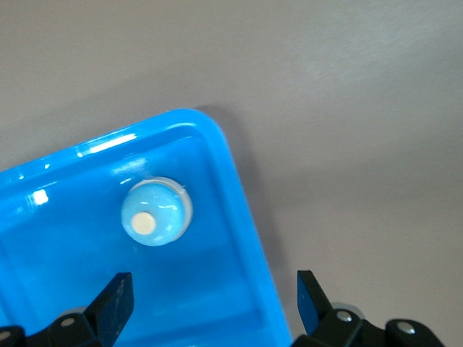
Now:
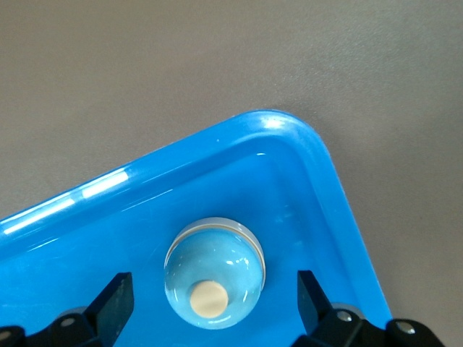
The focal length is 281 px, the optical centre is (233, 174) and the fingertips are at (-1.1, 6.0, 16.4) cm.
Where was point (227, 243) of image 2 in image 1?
[163, 194]
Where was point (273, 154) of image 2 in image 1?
[195, 137]
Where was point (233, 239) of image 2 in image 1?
[167, 192]
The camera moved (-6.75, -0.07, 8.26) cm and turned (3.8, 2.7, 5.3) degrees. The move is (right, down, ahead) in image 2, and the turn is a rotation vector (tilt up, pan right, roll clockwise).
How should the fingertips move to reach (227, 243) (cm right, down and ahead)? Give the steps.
Match in image 1: (163, 194)
Lens distortion: small
Without the rotation = (163, 194) rotated by (-3.8, -2.7, -5.3) degrees = (151, 220)
Shift in x = 151 - 227 = -76 px
Pixels from centre = 151 - 233 = -82 px
Depth = (focal length · move right - pixels from centre · move ahead) / shift = (281 · (-6.75) - (-82) · 8.26) / (-76) = (-1896.75 - (-677.32)) / (-76) = -1219.43 / (-76) = 16.0 cm
Right of the camera = (x - centre x) · depth / focal length = (227 - 233) · 16.0 / 281 = -0.3 cm
Down from the camera = (y - centre y) · depth / focal length = (243 - 174) · 16.0 / 281 = 3.9 cm
From the fingertips = (right, down, depth) - fingertips = (-0.3, 3.9, 16.0) - (-1.1, 6.0, 16.4) = (0.8, -2.1, -0.4) cm
If I closed now, would that point be between the fingertips? no
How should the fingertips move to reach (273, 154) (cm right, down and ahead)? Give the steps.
Match in image 1: (195, 137)
Lens distortion: small
Without the rotation = (195, 137) rotated by (-3.8, -2.7, -5.3) degrees = (179, 160)
Shift in x = 179 - 273 = -94 px
Pixels from centre = 179 - 233 = -54 px
Depth = (focal length · move right - pixels from centre · move ahead) / shift = (281 · (-6.75) - (-54) · 8.26) / (-94) = (-1896.75 - (-446.04)) / (-94) = -1450.71 / (-94) = 15.4 cm
Right of the camera = (x - centre x) · depth / focal length = (273 - 233) · 15.4 / 281 = 2.2 cm
Down from the camera = (y - centre y) · depth / focal length = (154 - 174) · 15.4 / 281 = -1.1 cm
From the fingertips = (right, down, depth) - fingertips = (2.2, -1.1, 15.4) - (-1.1, 6.0, 16.4) = (3.3, -7.1, -1.0) cm
If I closed now, would that point be between the fingertips? no
